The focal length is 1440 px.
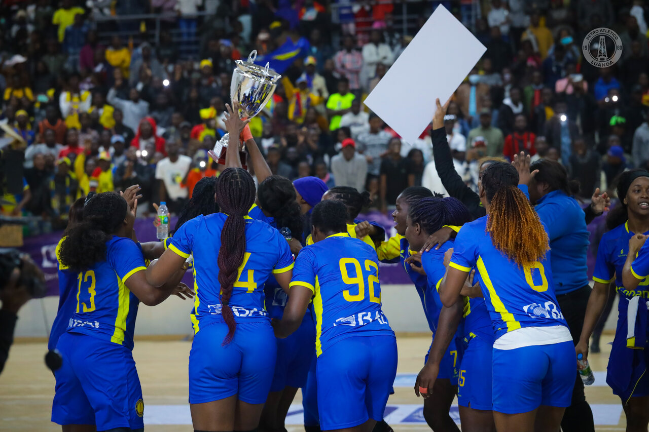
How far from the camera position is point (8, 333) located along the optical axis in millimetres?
6180

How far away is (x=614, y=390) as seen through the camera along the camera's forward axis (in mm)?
9484

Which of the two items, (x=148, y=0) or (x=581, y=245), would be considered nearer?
(x=581, y=245)

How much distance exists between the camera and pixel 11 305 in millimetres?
6156

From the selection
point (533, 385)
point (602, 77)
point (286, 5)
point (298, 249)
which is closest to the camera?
point (533, 385)

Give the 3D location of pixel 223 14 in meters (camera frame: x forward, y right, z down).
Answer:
(32.81, -2.31, -4.60)

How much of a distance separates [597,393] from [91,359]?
7533mm

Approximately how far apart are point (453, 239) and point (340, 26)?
2392 cm

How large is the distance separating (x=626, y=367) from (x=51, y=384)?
9.04 metres

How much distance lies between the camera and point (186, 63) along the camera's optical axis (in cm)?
3019

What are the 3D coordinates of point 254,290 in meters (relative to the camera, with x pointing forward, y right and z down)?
(7.86, -0.38, 0.41)

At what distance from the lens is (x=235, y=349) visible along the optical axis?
24.7ft

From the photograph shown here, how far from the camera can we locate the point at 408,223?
8734 millimetres

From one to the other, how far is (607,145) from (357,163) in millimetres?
4184

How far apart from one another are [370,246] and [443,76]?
6.38 ft

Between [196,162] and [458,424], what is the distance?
12.7 meters

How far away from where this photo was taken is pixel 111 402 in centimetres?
786

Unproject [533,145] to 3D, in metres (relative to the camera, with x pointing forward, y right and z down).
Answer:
(23.73, 3.44, -1.17)

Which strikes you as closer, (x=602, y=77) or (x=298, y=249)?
(x=298, y=249)

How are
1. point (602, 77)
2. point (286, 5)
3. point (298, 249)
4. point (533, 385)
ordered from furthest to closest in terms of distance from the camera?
point (286, 5), point (602, 77), point (298, 249), point (533, 385)

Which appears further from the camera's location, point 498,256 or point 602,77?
point 602,77

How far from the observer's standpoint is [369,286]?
26.3ft

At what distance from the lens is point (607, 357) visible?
1816 cm
